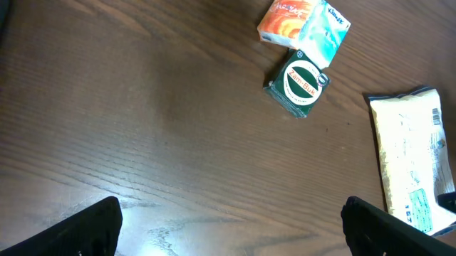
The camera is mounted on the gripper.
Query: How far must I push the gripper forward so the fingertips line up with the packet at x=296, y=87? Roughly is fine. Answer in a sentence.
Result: Counting only the direction the gripper points, the packet at x=296, y=87 is ahead of the jaw tips by 21 centimeters.
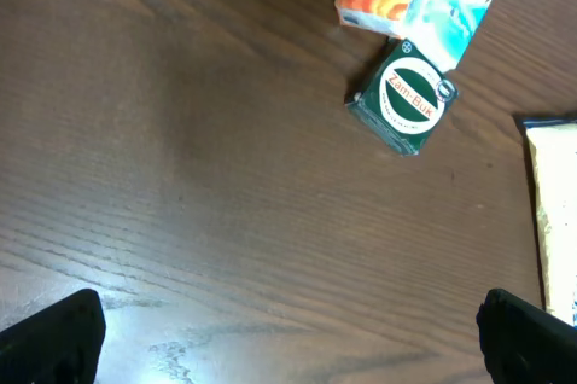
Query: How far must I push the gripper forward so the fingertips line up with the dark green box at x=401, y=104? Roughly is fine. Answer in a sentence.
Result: Counting only the direction the gripper points, the dark green box at x=401, y=104 is ahead of the jaw tips by 21 centimeters.
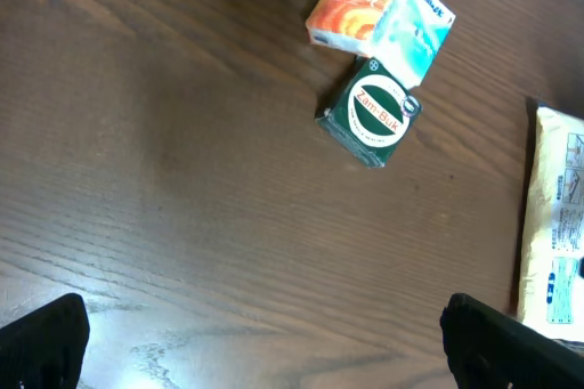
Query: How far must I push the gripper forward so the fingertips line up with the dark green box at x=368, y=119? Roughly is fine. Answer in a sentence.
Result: Counting only the direction the gripper points, the dark green box at x=368, y=119 is ahead of the jaw tips by 21 centimeters.
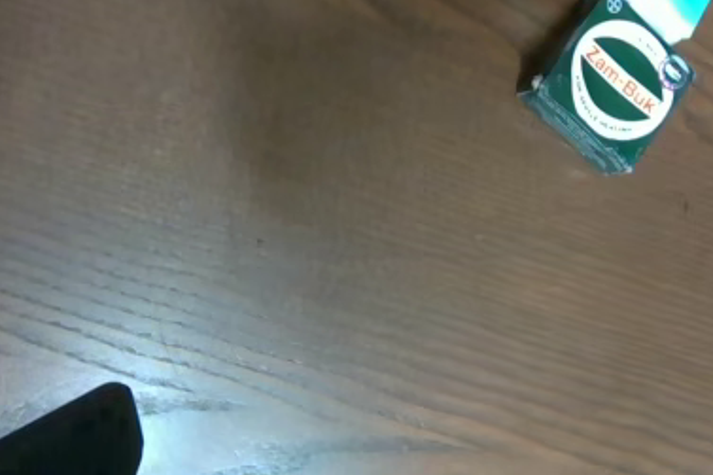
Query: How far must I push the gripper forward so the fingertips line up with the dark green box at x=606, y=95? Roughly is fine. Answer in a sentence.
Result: Counting only the direction the gripper points, the dark green box at x=606, y=95 is ahead of the jaw tips by 21 centimeters.
